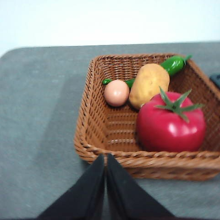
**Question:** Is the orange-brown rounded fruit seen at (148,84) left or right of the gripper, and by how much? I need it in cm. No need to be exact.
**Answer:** I'd say 6 cm to the right.

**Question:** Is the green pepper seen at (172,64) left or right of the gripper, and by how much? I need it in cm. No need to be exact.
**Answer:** I'd say 12 cm to the right.

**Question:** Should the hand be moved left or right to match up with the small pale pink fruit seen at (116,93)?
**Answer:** Pretty sure it's right.

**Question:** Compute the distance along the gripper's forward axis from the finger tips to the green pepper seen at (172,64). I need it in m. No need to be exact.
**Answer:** Around 0.29 m forward.

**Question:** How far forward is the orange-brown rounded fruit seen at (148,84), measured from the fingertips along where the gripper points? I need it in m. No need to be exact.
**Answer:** It's 0.20 m.

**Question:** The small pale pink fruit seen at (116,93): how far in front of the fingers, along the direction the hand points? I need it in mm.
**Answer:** Close to 221 mm.

